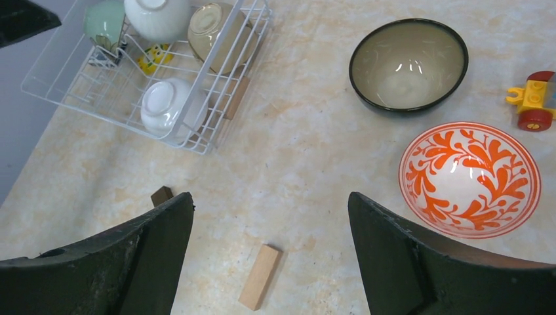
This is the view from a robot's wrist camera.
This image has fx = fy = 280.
### The orange-patterned bowl seen at [470, 179] and the spot at [299, 107]: which is further from the camera? Answer in a sentence.
Between the orange-patterned bowl seen at [470, 179] and the spot at [299, 107], the greater distance from the camera belongs to the spot at [299, 107].

### What depth does the camera see the spot at [263, 252] at? Answer in a sentence.
Along the camera's viewing axis, the spot at [263, 252] is 35.5 centimeters out.

### I'd like the distance from the camera to the dark bowl seen at [408, 64]. Answer in a sentence.
The photo places the dark bowl seen at [408, 64] at a depth of 35.7 centimeters.

### distance from camera to the light block seen at [260, 277]? Answer in a sentence.
From the lens, the light block seen at [260, 277] is about 34.6 centimeters away.

